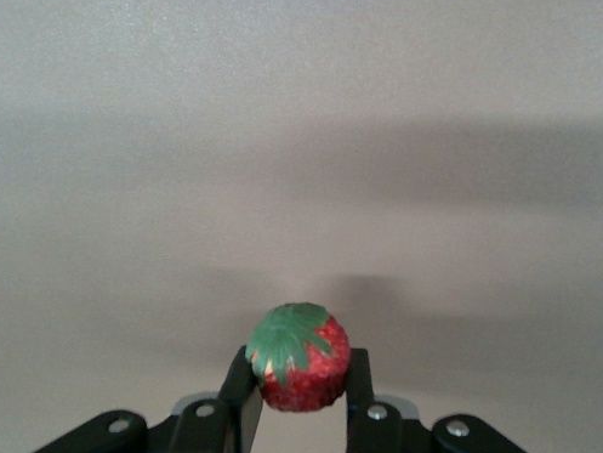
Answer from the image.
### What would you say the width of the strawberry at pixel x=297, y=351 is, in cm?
2.9 centimeters

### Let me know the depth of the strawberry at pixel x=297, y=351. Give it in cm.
13.4 centimeters

